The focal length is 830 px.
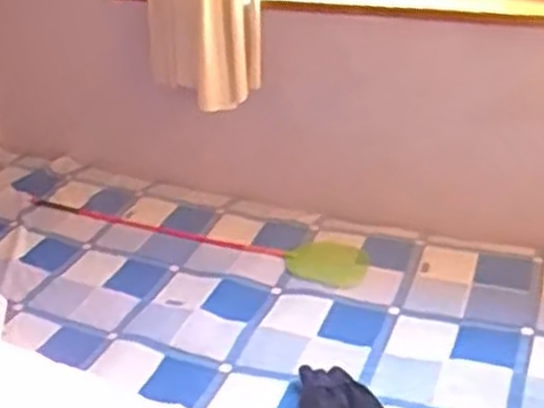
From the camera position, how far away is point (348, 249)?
155.2cm

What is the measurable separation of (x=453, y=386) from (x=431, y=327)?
136 millimetres

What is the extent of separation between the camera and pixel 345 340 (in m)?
1.337

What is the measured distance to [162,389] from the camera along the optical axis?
1214 mm

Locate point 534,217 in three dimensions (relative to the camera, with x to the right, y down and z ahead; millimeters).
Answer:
(703, 32, 2423)

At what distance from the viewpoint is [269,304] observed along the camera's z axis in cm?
140.8

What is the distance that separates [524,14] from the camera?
4.870 feet

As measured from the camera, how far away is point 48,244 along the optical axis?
5.281 feet

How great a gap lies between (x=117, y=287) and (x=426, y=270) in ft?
1.752

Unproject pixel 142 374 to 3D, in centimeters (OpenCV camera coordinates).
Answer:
(-19.5, 25.3, 124.2)

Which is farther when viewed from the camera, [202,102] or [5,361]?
[202,102]

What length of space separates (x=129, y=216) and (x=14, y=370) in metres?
0.662

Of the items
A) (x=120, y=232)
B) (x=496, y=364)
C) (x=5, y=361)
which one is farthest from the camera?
(x=120, y=232)

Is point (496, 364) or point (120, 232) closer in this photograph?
point (496, 364)

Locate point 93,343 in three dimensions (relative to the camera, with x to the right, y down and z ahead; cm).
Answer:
(-28.6, 22.3, 131.6)

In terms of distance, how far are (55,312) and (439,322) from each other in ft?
2.036

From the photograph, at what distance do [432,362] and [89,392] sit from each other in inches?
19.78

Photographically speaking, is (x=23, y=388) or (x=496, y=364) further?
(x=496, y=364)

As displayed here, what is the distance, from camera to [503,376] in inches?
49.08

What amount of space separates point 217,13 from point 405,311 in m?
0.675

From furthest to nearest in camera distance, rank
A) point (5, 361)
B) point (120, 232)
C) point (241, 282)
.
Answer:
1. point (120, 232)
2. point (241, 282)
3. point (5, 361)

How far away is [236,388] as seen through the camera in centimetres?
122.9

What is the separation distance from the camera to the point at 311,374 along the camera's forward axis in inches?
48.23
